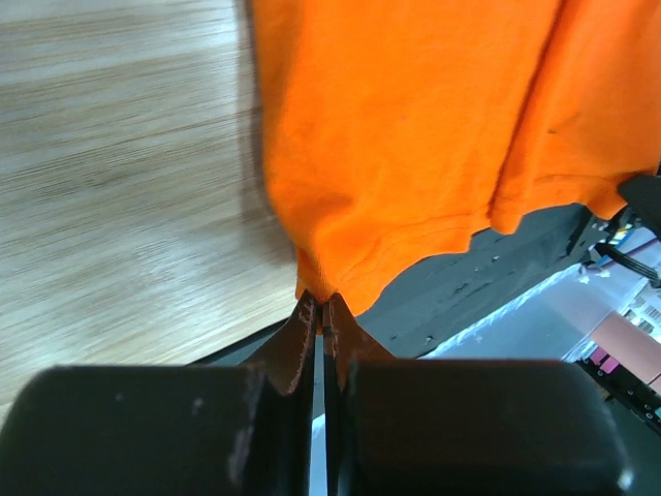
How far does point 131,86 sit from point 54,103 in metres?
0.02

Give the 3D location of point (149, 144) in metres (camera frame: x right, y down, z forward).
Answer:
(-0.046, -0.027, 0.102)

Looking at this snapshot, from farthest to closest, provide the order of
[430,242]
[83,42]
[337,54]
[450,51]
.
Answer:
[430,242]
[450,51]
[337,54]
[83,42]

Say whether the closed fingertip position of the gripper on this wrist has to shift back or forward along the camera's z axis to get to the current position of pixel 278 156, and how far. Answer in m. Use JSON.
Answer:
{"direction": "back", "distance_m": 0.027}

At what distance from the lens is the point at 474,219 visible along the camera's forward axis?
0.21 metres

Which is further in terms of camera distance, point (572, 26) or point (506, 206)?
point (506, 206)

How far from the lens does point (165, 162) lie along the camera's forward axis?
10.8 cm

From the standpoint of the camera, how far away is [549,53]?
0.540 feet

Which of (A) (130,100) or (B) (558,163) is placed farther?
(B) (558,163)

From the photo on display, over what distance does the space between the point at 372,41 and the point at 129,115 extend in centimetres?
7.1

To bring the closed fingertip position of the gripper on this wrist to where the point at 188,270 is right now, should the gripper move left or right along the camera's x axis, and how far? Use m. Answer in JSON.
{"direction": "left", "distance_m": 0.044}

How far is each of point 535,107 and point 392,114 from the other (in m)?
0.08

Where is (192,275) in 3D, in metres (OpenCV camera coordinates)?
(-0.047, 0.009, 0.137)

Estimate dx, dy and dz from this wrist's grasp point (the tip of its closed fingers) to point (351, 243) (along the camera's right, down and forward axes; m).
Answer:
(0.011, -0.021, 0.012)

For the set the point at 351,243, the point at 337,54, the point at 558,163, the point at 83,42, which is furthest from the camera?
the point at 558,163

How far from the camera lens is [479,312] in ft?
1.04

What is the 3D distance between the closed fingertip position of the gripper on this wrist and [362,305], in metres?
0.04

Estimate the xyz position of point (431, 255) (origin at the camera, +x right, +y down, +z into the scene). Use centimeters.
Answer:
(5.4, 0.3, 21.9)

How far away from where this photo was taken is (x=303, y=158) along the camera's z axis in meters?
0.13

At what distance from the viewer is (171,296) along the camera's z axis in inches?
5.43

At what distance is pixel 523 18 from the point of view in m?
0.15

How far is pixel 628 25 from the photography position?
0.582 feet

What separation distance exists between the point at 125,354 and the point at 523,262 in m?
0.27

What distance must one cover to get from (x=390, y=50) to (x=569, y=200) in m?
0.17

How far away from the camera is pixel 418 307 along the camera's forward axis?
24.9 centimetres

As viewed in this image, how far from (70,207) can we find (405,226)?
0.13 meters

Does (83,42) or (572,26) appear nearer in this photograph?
(83,42)
